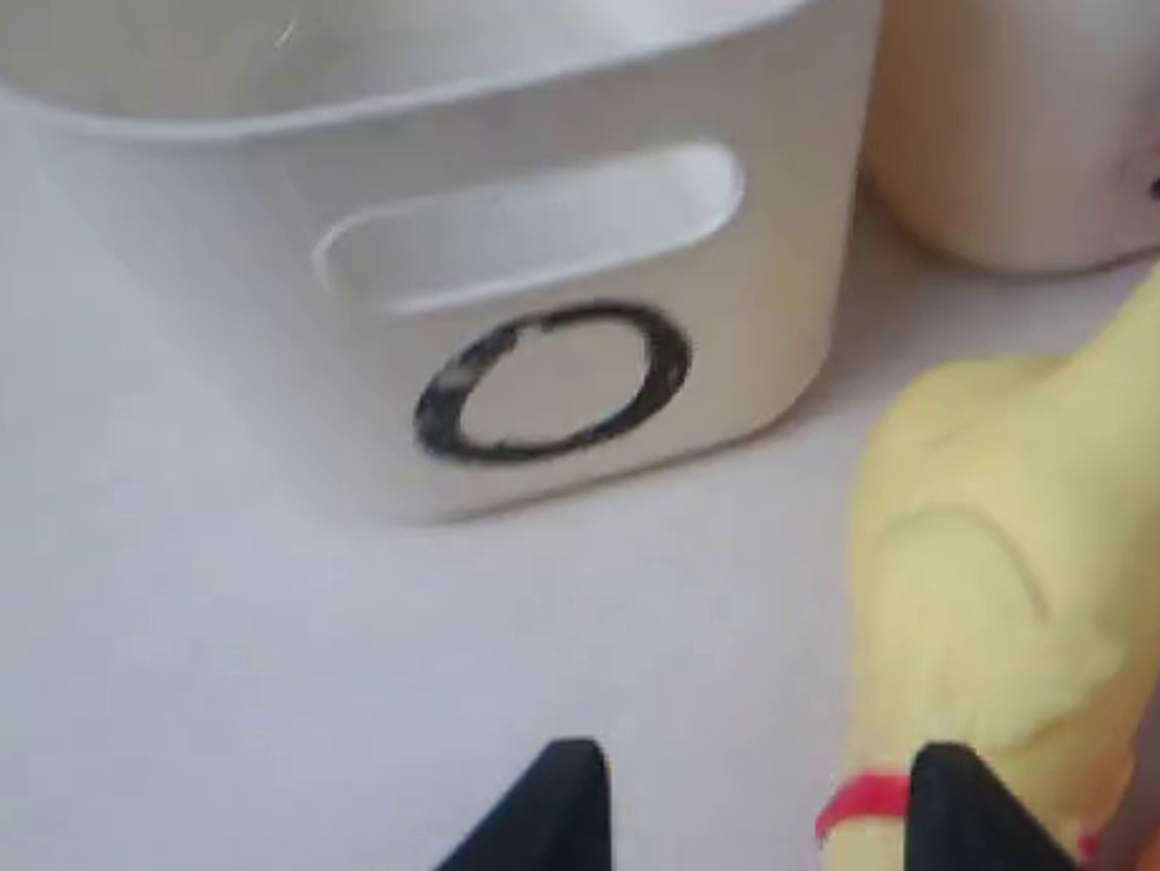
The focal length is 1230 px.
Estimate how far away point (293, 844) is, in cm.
27.6
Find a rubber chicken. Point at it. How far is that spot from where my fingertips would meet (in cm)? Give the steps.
Where the fingertips would meet: pixel (768, 827), depth ≈ 12.0 cm
Rubber chicken: pixel (1037, 497), depth ≈ 22.6 cm
Forward = object depth - fingertip depth = 22.6 - 12.0 = 10.6 cm
Right of the fingertips ≈ 5.1 cm
Down from the fingertips ≈ -3.2 cm
Distance = √(forward² + right² + down²) = √(10.6² + 5.1² + (-3.2)²) = 12.2 cm
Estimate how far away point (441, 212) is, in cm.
37.6
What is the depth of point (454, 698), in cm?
29.5
